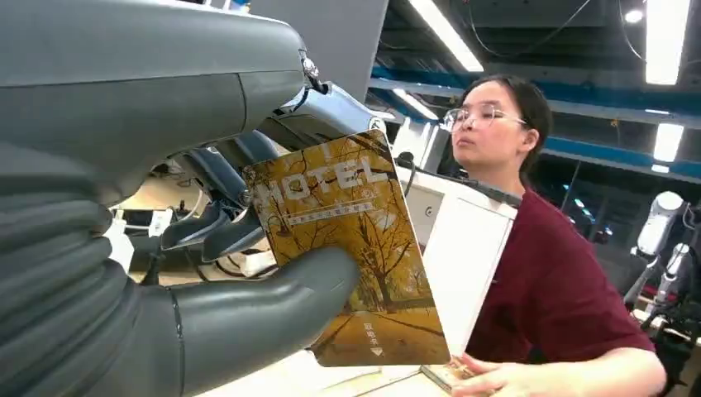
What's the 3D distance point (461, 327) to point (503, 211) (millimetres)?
Best guess: 171 millimetres.

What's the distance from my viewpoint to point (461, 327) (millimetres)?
493 millimetres or so.

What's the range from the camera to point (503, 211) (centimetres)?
I'd estimate 48.4 centimetres.

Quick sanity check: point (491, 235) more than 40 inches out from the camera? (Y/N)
N.

